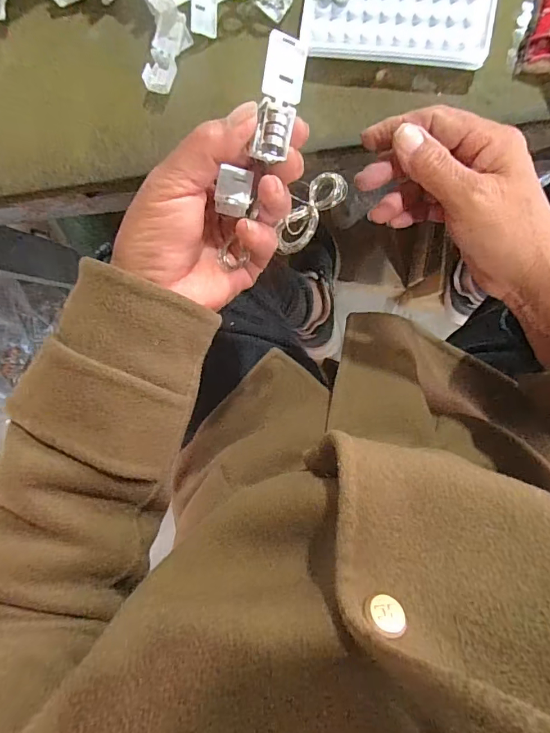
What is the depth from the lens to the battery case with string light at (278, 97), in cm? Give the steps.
Opposite edges: (289, 35), (268, 164)
Physical size across the line of sight ~ 6.5 cm
Apparent size = sqrt((289 - 268)**2 + (164 - 35)**2) = 131 px
Focal length ~ 420 px
Depth = focal length * physical size / apparent size = 420 * 6.5 / 131 = 20.8 cm
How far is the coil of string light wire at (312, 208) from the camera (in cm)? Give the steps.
Opposite edges: (340, 174), (277, 252)
Physical size across the line of sight ~ 6.1 cm
Apparent size = sqrt((340 - 277)**2 + (252 - 174)**2) = 100 px
Depth = focal length * physical size / apparent size = 420 * 6.1 / 100 = 25.6 cm
